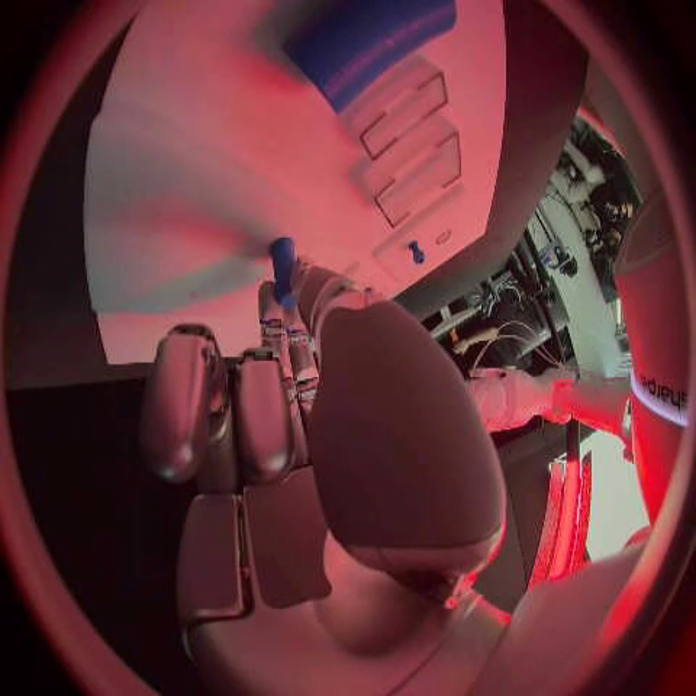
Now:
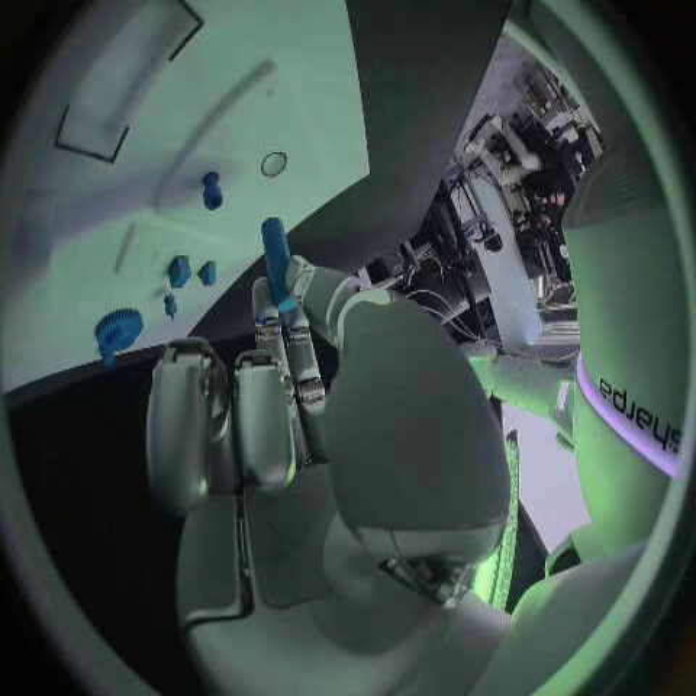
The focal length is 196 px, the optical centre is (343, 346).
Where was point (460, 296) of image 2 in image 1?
[539, 325]
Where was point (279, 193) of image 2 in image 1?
[435, 252]
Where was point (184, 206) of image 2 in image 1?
[390, 256]
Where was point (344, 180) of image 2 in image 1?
[468, 241]
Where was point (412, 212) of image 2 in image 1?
[502, 254]
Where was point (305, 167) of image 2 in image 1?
[453, 236]
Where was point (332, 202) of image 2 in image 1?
[457, 255]
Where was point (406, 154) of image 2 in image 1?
[506, 218]
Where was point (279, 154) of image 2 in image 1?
[447, 231]
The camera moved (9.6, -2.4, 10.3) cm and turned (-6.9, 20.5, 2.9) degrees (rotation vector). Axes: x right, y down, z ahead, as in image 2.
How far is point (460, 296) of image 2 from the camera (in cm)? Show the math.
Match in image 1: (539, 325)
Lens distortion: too large to triangulate
Depth ≈ 130.5 cm
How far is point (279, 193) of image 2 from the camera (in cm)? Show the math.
Match in image 1: (435, 252)
Lens distortion: too large to triangulate
Depth ≈ 16.5 cm
